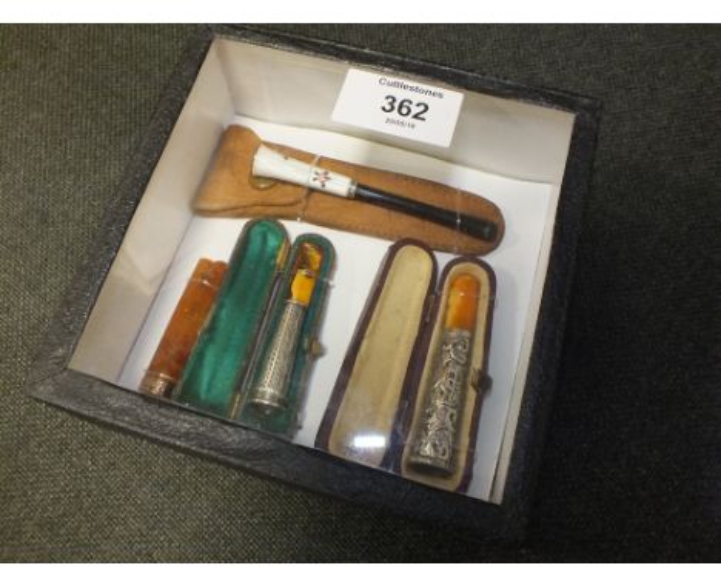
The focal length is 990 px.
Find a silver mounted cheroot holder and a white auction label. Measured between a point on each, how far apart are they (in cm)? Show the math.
Silver mounted cheroot holder: pixel (442, 407), depth ≈ 36.6 cm
White auction label: pixel (398, 106), depth ≈ 37.3 cm
Gap across the image ≈ 11.4 cm
Depth gap = 37.3 - 36.6 = 0.7 cm
Distance = √(gap across the image² + depth gap²) = √(11.4² + 0.7²) = 11.4 cm
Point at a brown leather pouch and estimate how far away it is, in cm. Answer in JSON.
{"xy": [330, 208], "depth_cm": 41.4}
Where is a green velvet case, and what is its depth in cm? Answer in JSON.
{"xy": [304, 344], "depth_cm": 38.0}
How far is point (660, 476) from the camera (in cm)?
41.8
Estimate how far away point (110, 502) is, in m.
0.409
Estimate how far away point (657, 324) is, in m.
0.446
